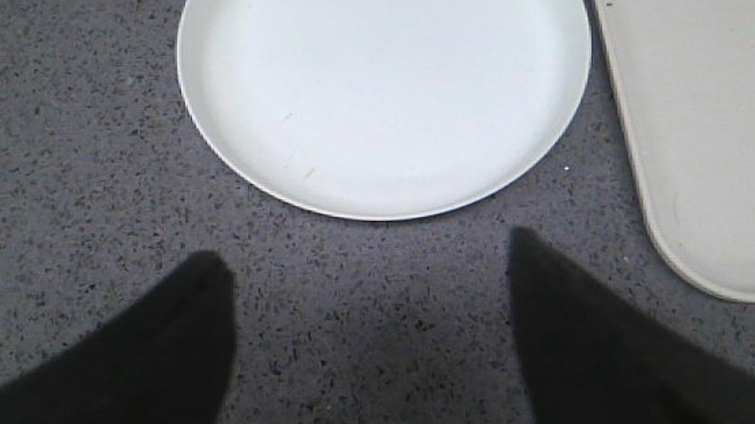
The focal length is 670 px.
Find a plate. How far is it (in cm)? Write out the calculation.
Pixel: (383, 48)
Endpoints: (177, 51), (589, 51)
Size in pixels = 589 - 177 = 412 px
Actual size ≈ 18.2 cm
Distance from the camera = focal length · actual size / size in pixels = 670 · 18.2 / 412 = 29.6 cm
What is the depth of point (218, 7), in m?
0.324
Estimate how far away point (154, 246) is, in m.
0.279
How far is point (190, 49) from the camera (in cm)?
30.6
